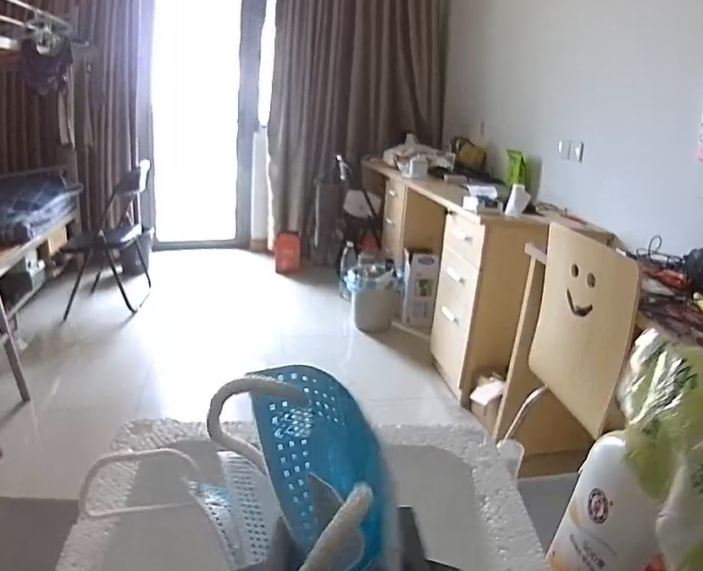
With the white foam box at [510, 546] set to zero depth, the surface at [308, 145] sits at 333 centimetres.
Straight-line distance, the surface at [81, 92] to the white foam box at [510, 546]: 356 centimetres.
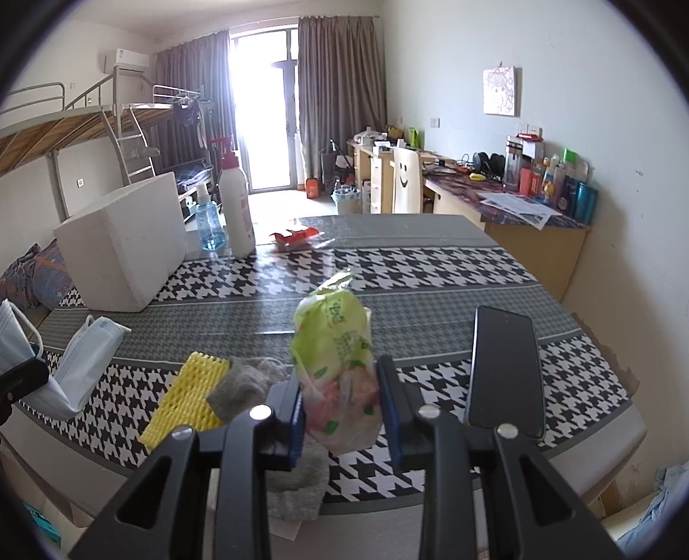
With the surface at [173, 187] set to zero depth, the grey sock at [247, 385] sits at -19 centimetres.
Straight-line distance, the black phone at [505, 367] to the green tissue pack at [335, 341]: 19 centimetres.
